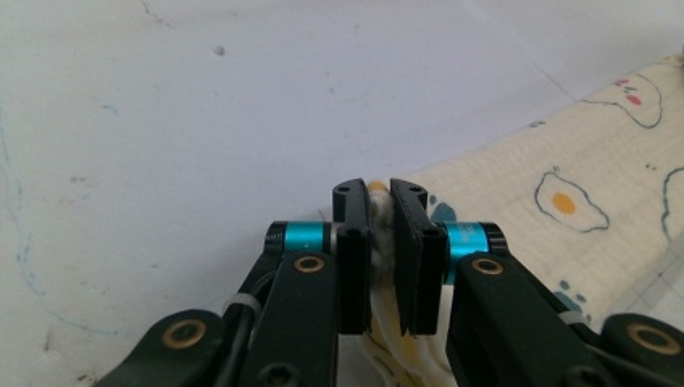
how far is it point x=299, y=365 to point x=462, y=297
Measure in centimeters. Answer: 3.7 cm.
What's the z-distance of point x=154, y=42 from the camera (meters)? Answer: 0.167 m.
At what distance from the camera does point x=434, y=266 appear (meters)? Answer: 0.076 m.
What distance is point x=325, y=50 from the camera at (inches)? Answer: 7.5 in.
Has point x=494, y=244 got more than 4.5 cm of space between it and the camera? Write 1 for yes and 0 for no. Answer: 1
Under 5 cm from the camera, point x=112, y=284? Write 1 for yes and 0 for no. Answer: 0
